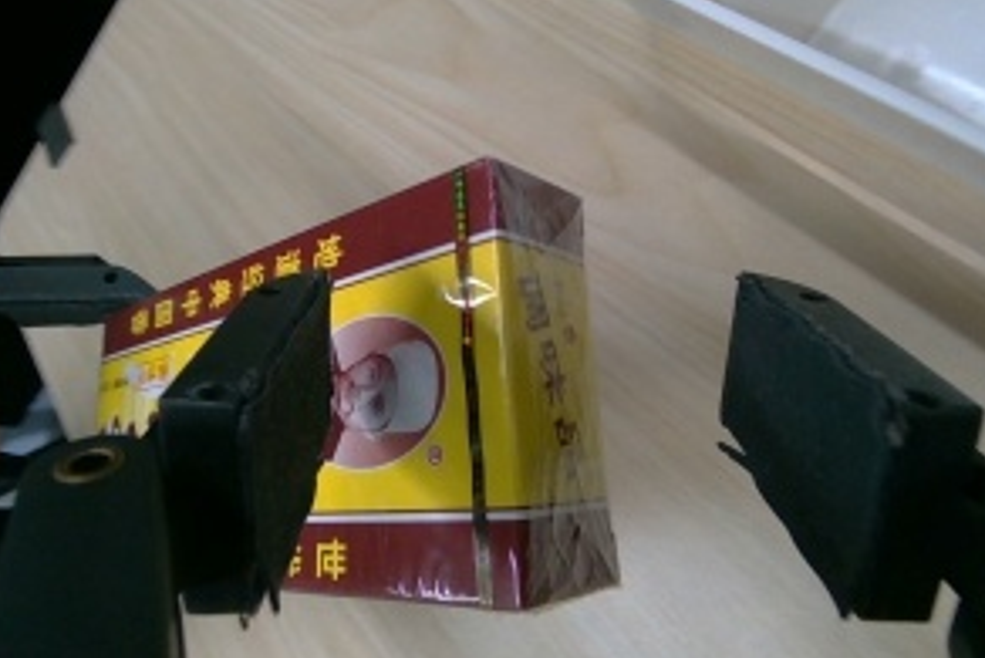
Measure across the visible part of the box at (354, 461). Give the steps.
Physical size ≈ 5.7 cm
Opposite edges: (330, 223), (369, 595)
Apparent size = sqrt((369 - 330)^2 + (595 - 223)^2) = 374 px
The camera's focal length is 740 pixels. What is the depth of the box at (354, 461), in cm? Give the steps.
Distance = focal length * physical size / apparent size = 740 * 5.7 / 374 = 11.3 cm
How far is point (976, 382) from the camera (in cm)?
15.2
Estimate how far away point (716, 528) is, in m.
0.174
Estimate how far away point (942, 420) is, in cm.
6.4
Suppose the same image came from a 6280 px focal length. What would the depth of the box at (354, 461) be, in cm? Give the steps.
Distance = focal length * physical size / apparent size = 6280 * 5.7 / 374 = 95.7 cm
